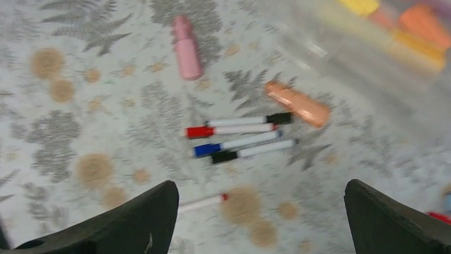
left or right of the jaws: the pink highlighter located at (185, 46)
Should be left.
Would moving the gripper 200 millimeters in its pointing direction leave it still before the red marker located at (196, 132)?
No
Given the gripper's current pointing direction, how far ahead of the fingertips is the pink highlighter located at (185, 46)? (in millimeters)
I'd say 257 millimeters.
